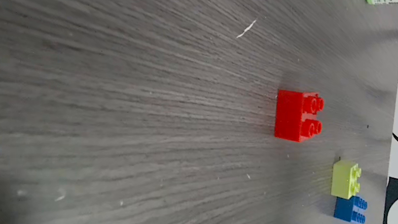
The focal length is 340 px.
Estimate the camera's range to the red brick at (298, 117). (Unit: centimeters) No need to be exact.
23 centimeters
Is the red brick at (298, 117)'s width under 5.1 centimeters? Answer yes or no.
yes
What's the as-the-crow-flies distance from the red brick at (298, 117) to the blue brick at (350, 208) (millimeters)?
211 millimeters
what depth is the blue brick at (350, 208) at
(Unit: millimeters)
382 millimeters
